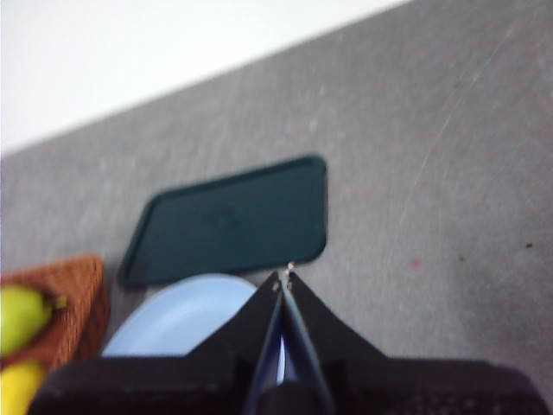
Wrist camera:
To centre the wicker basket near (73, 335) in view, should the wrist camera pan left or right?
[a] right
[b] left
b
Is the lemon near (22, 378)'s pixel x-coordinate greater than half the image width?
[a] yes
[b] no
b
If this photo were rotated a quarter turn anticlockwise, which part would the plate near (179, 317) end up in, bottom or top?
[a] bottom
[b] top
a
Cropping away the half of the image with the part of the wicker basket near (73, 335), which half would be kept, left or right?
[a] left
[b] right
b
